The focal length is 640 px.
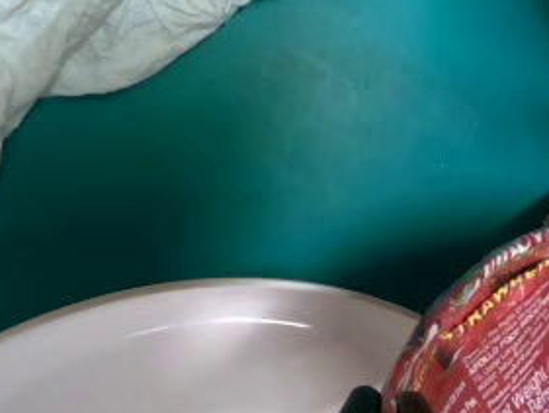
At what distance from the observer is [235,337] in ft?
0.472

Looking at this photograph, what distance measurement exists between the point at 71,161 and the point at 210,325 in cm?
4.6

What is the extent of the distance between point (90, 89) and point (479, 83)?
0.289ft

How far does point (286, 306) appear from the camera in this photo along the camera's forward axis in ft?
0.456

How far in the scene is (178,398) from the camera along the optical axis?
14.9 cm

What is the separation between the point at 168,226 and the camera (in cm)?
14.9

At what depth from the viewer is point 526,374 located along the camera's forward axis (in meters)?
0.134

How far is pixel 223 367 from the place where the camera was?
14.7 centimetres

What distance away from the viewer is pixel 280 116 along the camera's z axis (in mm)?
147

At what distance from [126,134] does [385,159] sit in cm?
5.9

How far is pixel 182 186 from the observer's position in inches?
5.82

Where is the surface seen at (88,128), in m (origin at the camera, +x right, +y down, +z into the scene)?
(-0.039, -0.017, 0.145)

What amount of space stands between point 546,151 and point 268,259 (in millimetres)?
75

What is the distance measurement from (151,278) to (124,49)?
50 millimetres

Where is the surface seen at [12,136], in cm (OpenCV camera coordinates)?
(-5.4, -1.5, 14.4)

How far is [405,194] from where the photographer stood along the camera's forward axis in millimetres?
152

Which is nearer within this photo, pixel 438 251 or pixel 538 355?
pixel 538 355

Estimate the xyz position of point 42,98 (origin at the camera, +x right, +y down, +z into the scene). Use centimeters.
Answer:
(-4.7, -2.2, 14.0)

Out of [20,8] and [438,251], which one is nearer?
[20,8]

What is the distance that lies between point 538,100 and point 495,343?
6.3 centimetres
